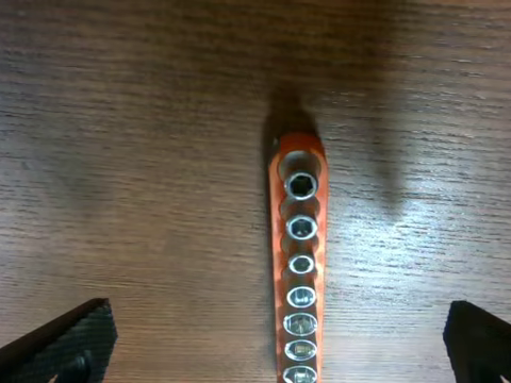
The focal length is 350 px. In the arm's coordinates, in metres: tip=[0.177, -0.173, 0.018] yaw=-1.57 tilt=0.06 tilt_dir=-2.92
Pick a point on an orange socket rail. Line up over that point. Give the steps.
Orange socket rail: pixel (300, 265)
Where the gripper would land: (274, 278)
Error right in the picture ≈ 0.008 m
Error up in the picture ≈ 0.008 m
Picture right, in the arm's axes = (cos(yaw), sin(yaw)) = (cos(-1.57), sin(-1.57)) = (0.001, -1.000)
Picture up, in the arm's axes = (-sin(yaw), cos(yaw)) = (1.000, 0.001)
Move = error right · picture right + error up · picture up = 0.008 · (0.001, -1.000) + 0.008 · (1.000, 0.001) = (0.008, -0.008) m
Goal = tip + move = (0.177, -0.173) + (0.008, -0.008) = (0.185, -0.181) m
Distance to move = √(0.008² + (-0.008)²) = 0.011 m
Lined up already (within 0.02 m)? 0.011 < 0.02, so yes
